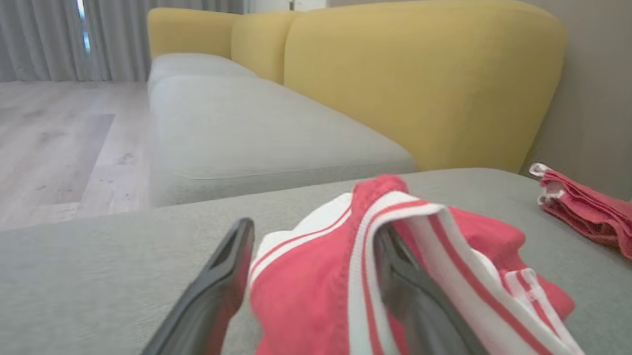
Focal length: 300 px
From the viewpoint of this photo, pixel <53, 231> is 10.6 inches away.
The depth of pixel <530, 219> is 14.6 inches.
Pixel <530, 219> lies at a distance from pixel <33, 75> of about 151.9 inches.
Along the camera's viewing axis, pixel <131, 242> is 10.2 inches out.
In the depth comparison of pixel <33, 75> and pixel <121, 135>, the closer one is pixel <121, 135>.
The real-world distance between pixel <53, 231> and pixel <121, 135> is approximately 62.8 inches.
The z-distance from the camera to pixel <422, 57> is 29.6 inches.
